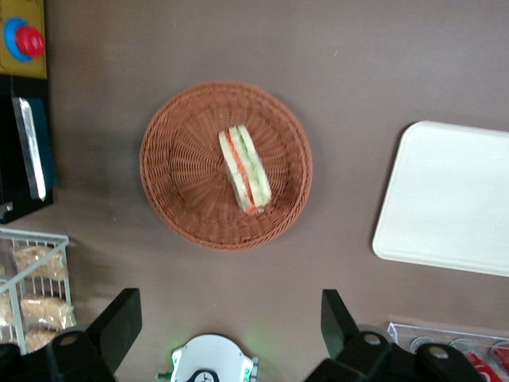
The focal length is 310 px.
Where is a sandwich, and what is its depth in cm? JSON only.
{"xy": [244, 169], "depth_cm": 48.2}
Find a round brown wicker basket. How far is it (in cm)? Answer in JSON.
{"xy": [186, 183], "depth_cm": 57.5}
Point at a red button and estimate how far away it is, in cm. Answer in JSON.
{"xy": [29, 39], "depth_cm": 45.1}
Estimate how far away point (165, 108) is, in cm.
49.9
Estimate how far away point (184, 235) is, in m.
0.570
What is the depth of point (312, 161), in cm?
56.2
